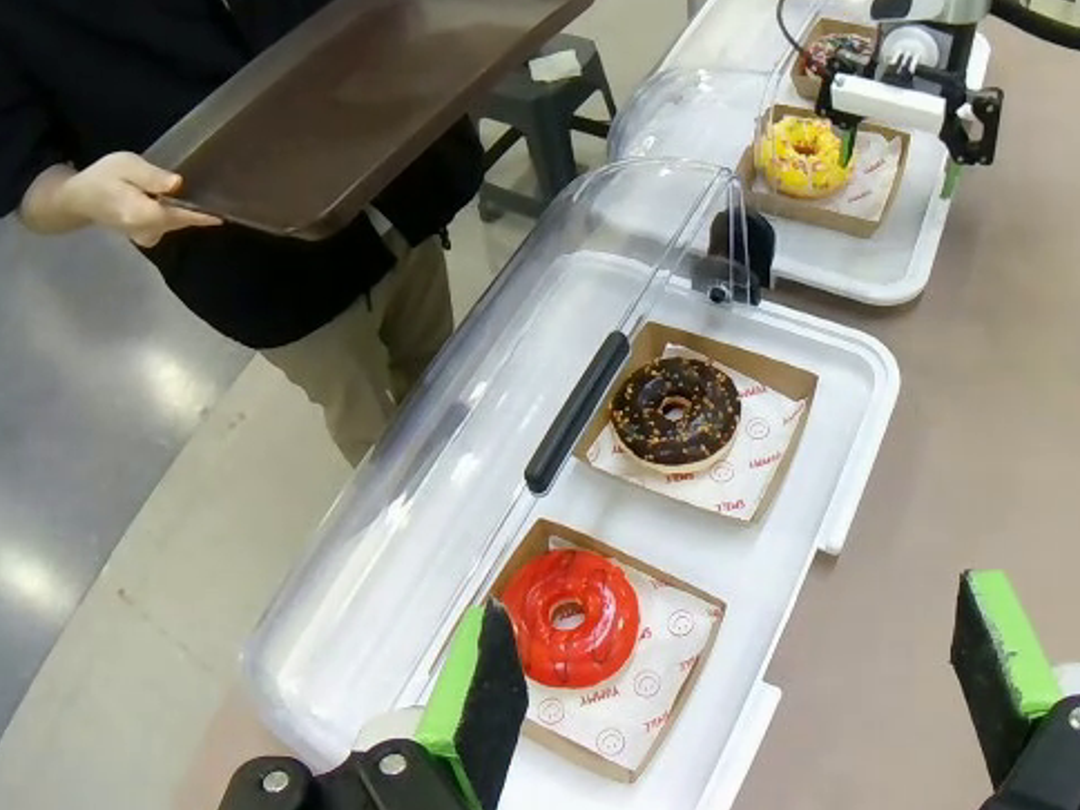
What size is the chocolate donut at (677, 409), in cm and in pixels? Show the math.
Physical size: about 9.6 cm
Edges: (610, 415), (739, 415)
Size in pixels = 739 - 610 = 129 px
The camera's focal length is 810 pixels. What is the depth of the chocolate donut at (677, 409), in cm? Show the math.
Depth = focal length * physical size / size in pixels = 810 * 9.6 / 129 = 60.3 cm
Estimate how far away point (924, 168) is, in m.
0.80
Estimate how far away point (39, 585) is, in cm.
144.7
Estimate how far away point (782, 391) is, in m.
0.63
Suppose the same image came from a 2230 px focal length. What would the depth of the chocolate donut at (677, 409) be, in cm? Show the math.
Depth = focal length * physical size / size in pixels = 2230 * 9.6 / 129 = 166.0 cm
